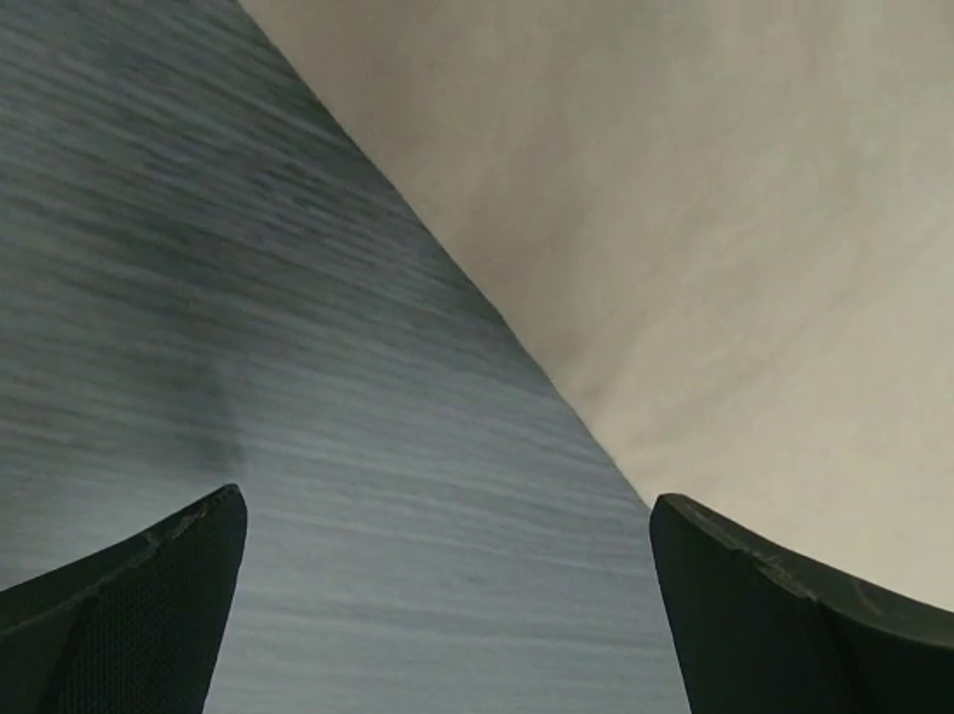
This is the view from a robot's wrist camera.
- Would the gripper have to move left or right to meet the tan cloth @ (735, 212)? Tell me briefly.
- In the photo, the tan cloth @ (735, 212) is found to the right of the gripper.
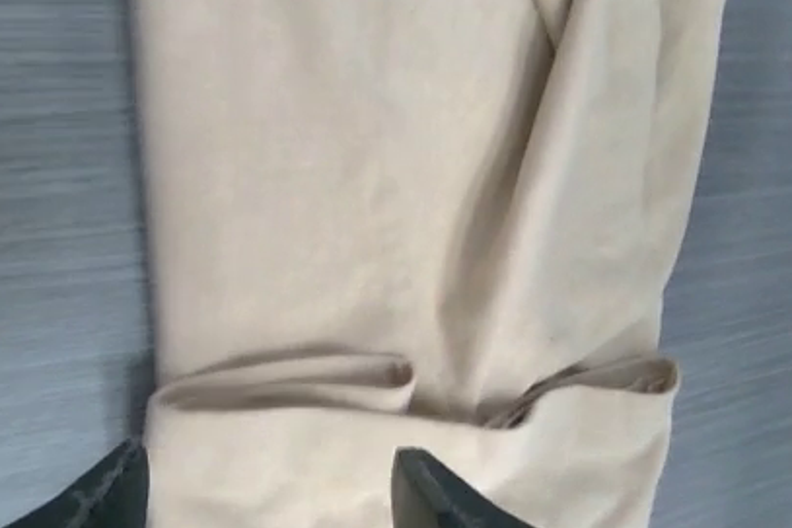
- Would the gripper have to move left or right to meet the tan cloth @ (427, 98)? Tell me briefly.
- In the photo, the tan cloth @ (427, 98) is found to the right of the gripper.
